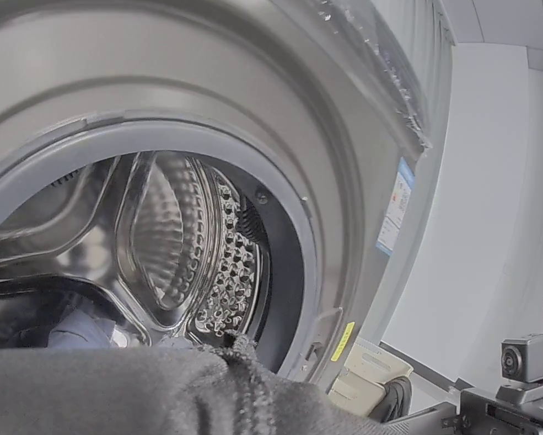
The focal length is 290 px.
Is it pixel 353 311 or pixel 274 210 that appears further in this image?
pixel 353 311

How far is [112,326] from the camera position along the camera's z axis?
0.392 m

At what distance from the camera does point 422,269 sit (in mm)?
2311

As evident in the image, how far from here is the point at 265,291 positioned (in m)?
0.319

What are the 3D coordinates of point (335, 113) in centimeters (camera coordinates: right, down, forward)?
(5.6, -8.7, 24.9)

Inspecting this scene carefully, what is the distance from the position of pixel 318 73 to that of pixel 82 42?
0.166 m

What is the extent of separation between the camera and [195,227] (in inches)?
21.11

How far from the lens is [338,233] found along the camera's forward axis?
0.298m

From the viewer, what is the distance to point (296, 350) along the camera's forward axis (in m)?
0.285

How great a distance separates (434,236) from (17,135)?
105.05 inches

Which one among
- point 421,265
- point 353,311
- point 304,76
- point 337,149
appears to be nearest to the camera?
point 304,76

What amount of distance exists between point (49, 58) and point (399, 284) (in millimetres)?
2524

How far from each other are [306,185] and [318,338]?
0.590 ft

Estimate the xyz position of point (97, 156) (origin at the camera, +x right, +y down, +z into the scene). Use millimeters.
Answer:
(-80, -33, 122)

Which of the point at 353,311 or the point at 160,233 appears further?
the point at 160,233

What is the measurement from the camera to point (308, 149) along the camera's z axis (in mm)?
244

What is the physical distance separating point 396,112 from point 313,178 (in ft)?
0.495

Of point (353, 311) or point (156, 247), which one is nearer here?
point (353, 311)

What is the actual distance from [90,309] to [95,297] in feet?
0.081

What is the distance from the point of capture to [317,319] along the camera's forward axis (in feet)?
1.018

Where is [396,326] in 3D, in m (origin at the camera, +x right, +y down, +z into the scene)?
(1.083, 0.835, 2.281)

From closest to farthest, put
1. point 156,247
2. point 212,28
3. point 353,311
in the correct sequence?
point 212,28
point 353,311
point 156,247

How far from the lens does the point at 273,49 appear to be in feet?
0.639
